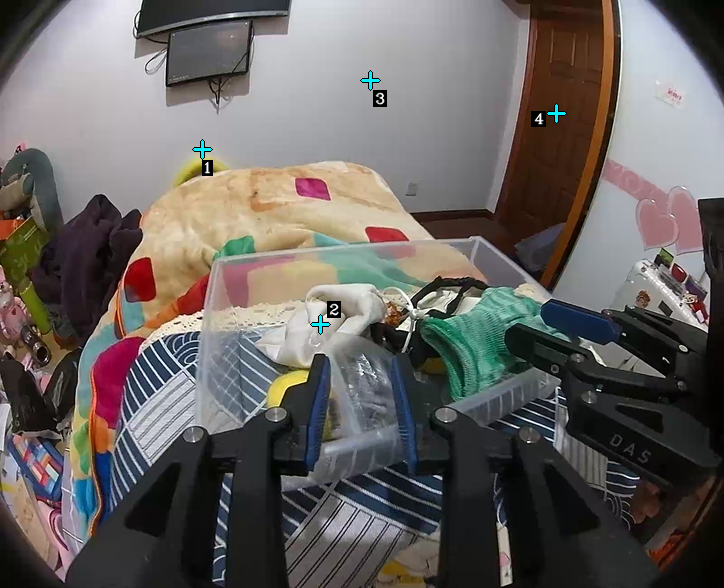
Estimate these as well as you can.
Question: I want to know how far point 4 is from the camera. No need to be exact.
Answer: about 50 in

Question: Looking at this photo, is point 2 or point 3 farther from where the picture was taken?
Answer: point 3

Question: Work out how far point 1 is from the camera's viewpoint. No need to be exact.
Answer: about 41 in

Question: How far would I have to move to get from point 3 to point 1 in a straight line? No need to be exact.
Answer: about 37 in

